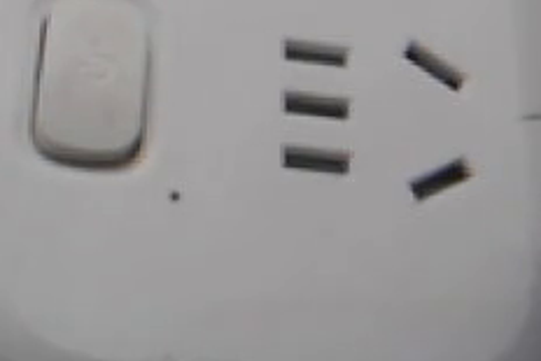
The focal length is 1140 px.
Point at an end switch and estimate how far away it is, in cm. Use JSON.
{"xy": [92, 78], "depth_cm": 12.3}
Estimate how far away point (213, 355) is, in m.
0.11
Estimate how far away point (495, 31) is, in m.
0.14
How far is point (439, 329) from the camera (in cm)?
11.9
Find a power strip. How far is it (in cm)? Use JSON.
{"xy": [243, 282], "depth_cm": 11.6}
